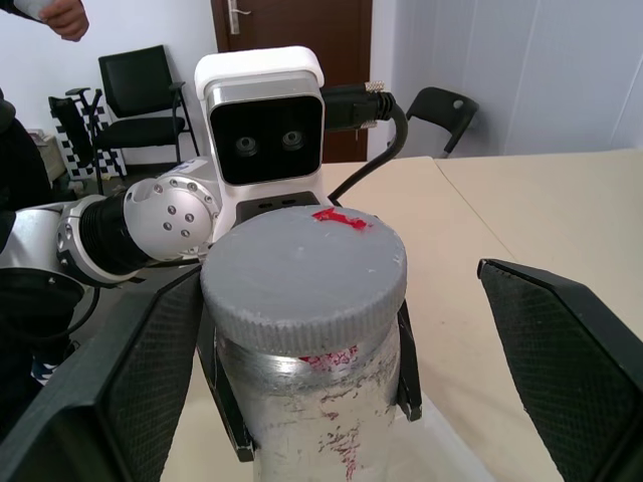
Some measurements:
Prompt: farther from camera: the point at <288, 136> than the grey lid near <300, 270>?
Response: yes

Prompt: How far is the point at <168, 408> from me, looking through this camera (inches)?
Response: around 2.9 in

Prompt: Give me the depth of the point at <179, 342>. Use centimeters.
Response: around 7.8 cm

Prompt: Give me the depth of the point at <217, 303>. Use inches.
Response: around 3.2 in

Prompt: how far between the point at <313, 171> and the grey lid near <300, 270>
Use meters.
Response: around 0.090 m

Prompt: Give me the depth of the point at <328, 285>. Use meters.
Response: around 0.082 m

